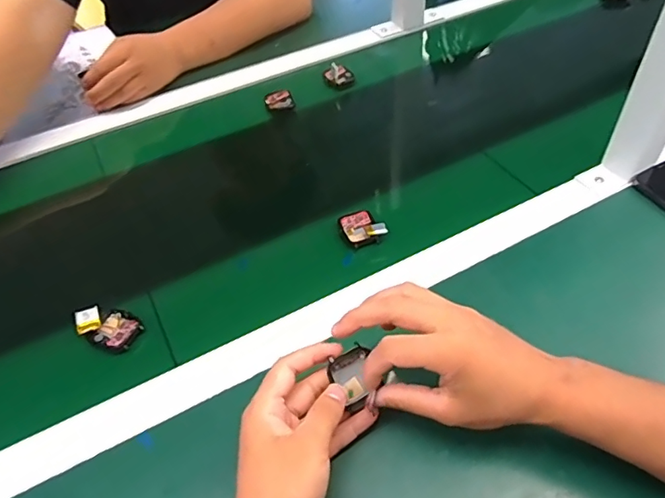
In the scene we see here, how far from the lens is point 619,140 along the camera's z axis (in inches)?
20.93

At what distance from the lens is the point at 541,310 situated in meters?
0.47

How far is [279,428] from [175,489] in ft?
0.37

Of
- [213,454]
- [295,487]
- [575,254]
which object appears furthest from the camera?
[575,254]

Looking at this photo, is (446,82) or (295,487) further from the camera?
(446,82)

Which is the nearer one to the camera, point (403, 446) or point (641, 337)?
point (403, 446)

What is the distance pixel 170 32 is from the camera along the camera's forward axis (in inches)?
28.59

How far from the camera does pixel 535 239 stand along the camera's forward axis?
0.48 meters

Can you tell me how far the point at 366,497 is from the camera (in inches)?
14.06

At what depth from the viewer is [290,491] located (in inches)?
11.80

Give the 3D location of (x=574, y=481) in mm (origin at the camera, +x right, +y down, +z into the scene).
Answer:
(175, 168, 356)

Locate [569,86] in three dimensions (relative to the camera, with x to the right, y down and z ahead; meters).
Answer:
(0.450, -0.307, 0.962)

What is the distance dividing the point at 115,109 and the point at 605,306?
0.65 m

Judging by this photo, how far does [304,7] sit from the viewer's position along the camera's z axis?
815 millimetres

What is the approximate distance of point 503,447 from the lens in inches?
14.54

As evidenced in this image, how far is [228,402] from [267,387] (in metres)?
0.09

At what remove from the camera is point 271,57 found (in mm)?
811

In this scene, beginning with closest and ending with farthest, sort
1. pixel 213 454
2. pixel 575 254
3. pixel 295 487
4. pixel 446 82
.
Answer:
pixel 295 487 → pixel 213 454 → pixel 575 254 → pixel 446 82

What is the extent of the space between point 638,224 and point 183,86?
61.2cm

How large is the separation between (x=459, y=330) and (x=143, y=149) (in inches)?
25.00

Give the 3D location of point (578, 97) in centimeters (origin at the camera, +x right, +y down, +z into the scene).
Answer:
(46.9, -28.9, 96.6)

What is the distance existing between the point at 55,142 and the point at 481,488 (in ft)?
2.11

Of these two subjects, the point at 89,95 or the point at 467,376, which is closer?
the point at 467,376
